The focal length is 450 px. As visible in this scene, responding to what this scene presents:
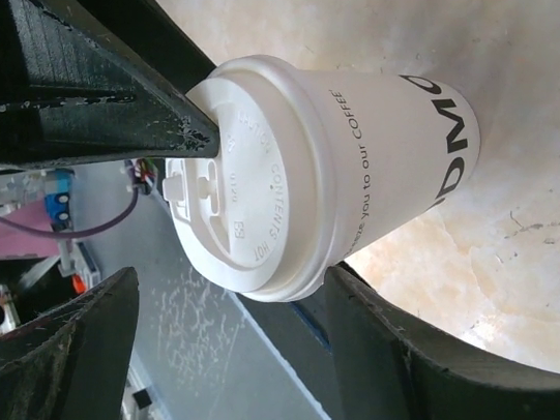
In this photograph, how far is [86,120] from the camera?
0.155 meters

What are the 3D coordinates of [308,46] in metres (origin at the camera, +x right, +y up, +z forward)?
(0.017, 0.101, 0.276)

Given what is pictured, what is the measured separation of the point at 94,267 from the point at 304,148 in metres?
0.735

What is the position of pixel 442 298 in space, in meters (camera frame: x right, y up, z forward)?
(0.086, -0.047, 0.247)

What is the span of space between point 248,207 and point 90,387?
7.5cm

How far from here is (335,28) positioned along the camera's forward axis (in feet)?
0.845

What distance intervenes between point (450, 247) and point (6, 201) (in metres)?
0.882

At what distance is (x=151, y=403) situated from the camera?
0.712m

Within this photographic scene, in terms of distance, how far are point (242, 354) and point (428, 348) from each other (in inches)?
14.48

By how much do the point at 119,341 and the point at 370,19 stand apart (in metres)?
0.203

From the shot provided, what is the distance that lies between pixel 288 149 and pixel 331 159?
13 mm

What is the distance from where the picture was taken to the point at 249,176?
0.147 meters

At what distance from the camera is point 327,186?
134mm

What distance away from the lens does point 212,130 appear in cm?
15.9

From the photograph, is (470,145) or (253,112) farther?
(470,145)

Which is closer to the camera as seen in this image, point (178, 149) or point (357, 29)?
point (178, 149)

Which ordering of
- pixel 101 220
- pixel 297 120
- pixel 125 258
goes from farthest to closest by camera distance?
pixel 101 220 → pixel 125 258 → pixel 297 120

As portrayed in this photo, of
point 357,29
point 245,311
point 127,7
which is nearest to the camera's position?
point 127,7

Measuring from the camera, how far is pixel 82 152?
0.159 m

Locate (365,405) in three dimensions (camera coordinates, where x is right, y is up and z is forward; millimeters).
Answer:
(19, -44, 102)

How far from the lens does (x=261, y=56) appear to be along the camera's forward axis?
15.3 cm

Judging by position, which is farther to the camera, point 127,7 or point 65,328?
point 127,7

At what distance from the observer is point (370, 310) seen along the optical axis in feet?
0.339
